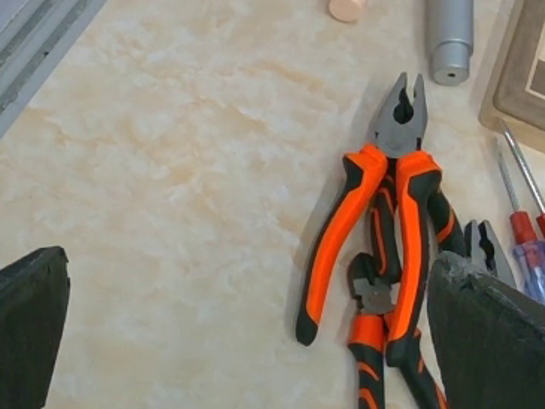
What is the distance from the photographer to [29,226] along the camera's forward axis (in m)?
0.385

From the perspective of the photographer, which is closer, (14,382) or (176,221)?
(14,382)

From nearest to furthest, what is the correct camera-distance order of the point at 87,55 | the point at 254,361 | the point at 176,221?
the point at 254,361 < the point at 176,221 < the point at 87,55

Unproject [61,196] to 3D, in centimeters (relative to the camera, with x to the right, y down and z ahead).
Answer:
(-13.2, -0.5, 39.6)

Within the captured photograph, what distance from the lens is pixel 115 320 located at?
14.58 inches

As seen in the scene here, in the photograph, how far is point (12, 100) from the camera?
45.0 centimetres

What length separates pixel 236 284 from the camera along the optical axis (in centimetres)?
39.2

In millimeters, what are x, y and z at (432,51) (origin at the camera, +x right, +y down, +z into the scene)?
(117, -113, 479)

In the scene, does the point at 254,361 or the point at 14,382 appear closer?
the point at 14,382

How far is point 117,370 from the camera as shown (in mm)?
359

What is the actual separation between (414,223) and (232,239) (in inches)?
4.35

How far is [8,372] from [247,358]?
0.892 ft

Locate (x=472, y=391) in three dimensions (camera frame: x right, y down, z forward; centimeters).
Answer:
(3.7, 3.5, 12.2)

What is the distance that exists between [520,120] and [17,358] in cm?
41.2

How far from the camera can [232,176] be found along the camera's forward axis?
42.1 centimetres

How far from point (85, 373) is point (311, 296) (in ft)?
0.440

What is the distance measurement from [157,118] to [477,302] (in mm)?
340

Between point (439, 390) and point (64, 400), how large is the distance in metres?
0.208

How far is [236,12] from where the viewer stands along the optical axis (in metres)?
0.479

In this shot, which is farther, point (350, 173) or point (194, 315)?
point (350, 173)

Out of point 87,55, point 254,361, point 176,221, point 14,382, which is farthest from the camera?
point 87,55

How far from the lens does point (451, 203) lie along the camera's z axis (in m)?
0.441

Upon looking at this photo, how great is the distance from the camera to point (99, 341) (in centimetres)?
36.4
